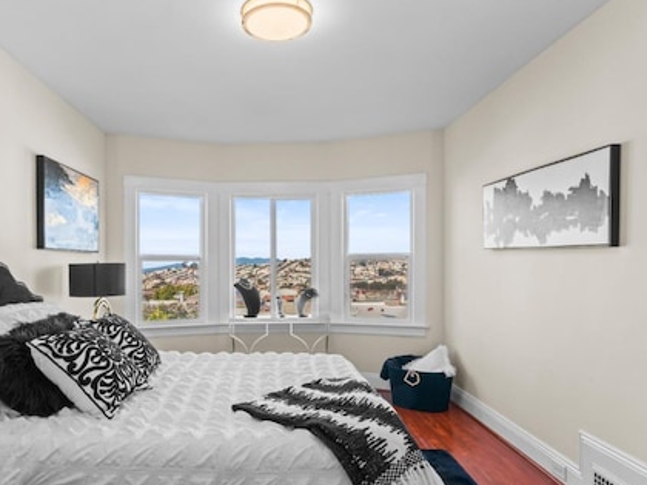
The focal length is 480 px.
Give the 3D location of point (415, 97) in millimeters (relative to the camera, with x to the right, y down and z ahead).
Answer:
(681, -1100, 3819)

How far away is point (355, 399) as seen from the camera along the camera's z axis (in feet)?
6.64

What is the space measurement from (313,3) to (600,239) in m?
1.86

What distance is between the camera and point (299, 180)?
16.2 feet

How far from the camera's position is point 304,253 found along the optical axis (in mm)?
5030

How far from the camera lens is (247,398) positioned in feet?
6.91

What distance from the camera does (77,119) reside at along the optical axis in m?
3.73

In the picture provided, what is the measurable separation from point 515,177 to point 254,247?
259 cm

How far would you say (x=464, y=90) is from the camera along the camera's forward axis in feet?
12.2

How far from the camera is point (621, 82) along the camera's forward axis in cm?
253

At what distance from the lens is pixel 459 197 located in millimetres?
4405

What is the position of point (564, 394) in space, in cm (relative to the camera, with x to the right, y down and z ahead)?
(138, 89, 288)

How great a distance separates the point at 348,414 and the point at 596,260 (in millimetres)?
1652

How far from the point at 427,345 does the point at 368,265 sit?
971 millimetres

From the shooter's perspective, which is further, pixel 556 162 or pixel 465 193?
pixel 465 193

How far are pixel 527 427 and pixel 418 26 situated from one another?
258 cm

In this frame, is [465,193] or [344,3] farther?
[465,193]

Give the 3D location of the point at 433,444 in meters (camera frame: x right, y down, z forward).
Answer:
(0.77, 1.44, 3.40)

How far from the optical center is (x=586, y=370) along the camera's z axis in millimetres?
2700

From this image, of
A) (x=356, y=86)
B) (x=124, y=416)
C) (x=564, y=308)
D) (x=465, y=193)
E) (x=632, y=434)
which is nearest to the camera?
(x=124, y=416)

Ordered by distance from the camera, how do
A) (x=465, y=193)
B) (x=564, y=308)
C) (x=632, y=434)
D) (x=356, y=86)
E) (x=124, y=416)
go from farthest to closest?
(x=465, y=193)
(x=356, y=86)
(x=564, y=308)
(x=632, y=434)
(x=124, y=416)

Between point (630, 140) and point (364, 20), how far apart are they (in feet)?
4.67

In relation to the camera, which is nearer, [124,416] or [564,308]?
[124,416]
